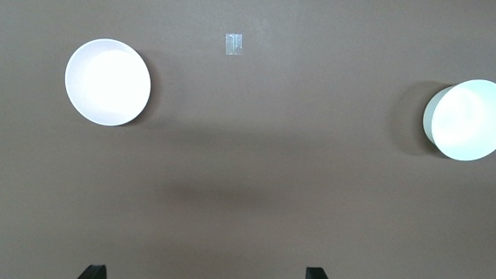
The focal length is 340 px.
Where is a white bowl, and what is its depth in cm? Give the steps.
Position in the image: (107, 74)
Endpoints: (107, 39), (107, 125)
Apparent size = 125 - 39 = 86 px
Actual size ≈ 12.2 cm
Depth = focal length * actual size / apparent size = 340 * 12.2 / 86 = 48.2 cm
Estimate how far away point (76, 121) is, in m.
0.529
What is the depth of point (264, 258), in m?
0.582
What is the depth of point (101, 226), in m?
0.570
